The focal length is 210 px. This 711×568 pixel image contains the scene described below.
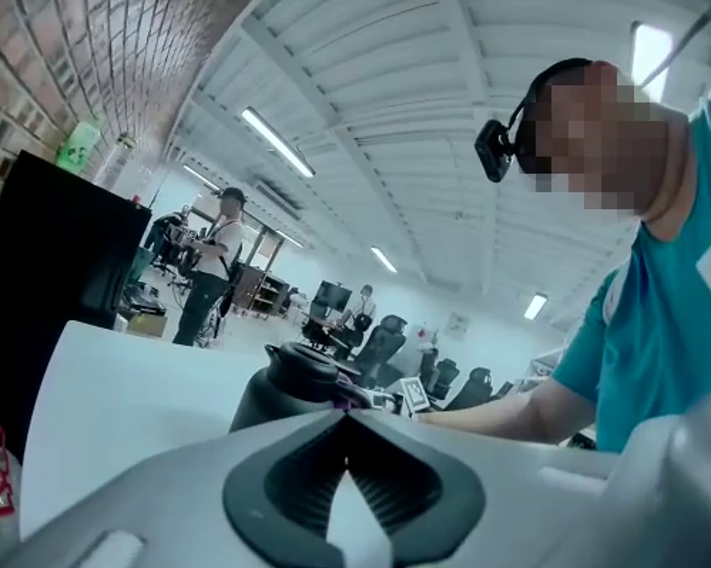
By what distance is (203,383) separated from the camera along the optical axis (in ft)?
1.266

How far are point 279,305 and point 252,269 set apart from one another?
3.146 feet

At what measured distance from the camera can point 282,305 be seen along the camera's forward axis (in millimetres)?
4499

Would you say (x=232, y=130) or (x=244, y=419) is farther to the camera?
(x=232, y=130)

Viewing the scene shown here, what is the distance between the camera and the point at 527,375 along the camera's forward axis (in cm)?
344.9

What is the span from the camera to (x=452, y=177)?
2315mm

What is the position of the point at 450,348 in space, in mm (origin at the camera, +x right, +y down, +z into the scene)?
(1959, 1274, 4091)

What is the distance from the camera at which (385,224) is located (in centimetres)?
405.0

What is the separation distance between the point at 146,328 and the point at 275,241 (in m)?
3.352

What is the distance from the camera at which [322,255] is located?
500.3cm

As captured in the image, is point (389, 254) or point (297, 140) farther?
point (389, 254)

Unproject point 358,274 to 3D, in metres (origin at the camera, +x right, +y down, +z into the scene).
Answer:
(0.065, -0.226, 4.810)

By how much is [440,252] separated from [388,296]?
1406mm

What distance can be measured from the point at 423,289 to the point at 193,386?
454.3 centimetres

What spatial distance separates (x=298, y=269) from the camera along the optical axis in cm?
498.6

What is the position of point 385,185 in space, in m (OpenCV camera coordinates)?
(0.441, -1.435, 3.033)

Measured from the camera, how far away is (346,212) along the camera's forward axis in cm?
427.8

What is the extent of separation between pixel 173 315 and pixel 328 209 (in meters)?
3.418

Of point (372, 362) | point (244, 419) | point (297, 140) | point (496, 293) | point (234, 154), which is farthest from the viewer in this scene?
point (496, 293)

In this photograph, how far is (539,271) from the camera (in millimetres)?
2946

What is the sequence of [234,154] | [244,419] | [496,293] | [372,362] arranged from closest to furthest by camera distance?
1. [244,419]
2. [372,362]
3. [234,154]
4. [496,293]

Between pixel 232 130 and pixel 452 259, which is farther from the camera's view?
pixel 452 259

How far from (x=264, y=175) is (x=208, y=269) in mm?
3365
